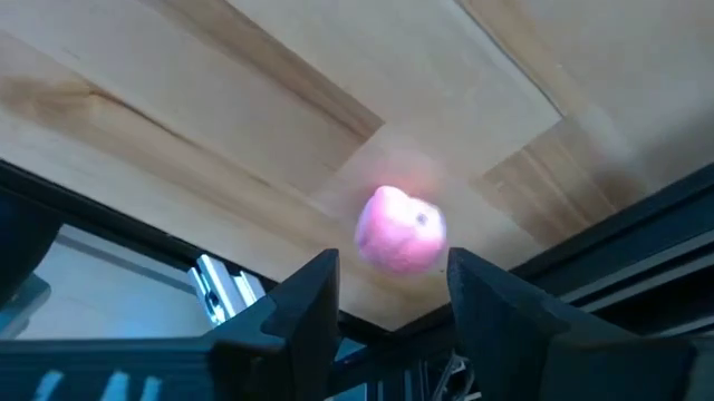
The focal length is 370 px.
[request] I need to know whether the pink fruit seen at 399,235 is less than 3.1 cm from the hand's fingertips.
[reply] yes
